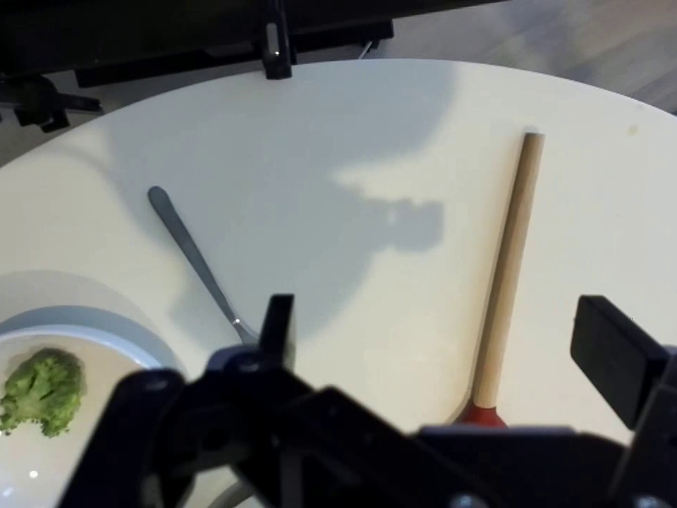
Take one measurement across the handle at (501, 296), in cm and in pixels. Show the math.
Actual size ≈ 21.9 cm
Opposite edges: (481, 407), (531, 133)
Size in the image = sqrt((531 - 481)^2 + (407 - 133)^2) = 279 px
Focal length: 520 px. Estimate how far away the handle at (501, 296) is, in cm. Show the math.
Depth = focal length * actual size / size in the image = 520 * 21.9 / 279 = 40.8 cm
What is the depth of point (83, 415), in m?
0.401
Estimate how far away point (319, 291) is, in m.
0.399
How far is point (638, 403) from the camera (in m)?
0.127
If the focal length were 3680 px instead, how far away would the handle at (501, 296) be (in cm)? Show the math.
Depth = focal length * actual size / size in the image = 3680 * 21.9 / 279 = 288.9 cm
